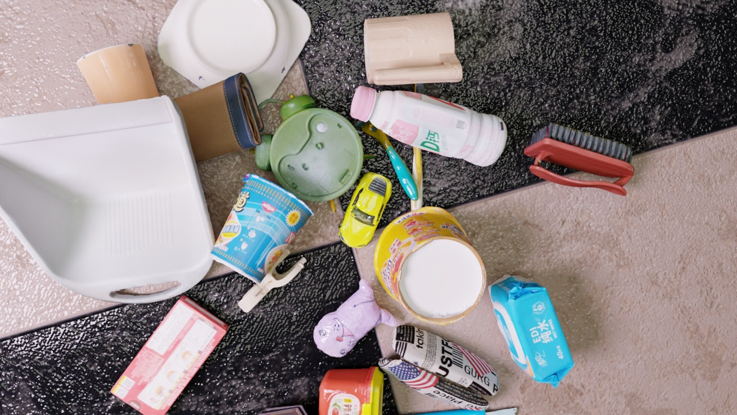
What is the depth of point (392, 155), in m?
0.688
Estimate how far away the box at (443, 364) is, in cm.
71.9
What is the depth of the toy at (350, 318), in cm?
70.8
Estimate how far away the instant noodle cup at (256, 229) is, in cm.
64.7
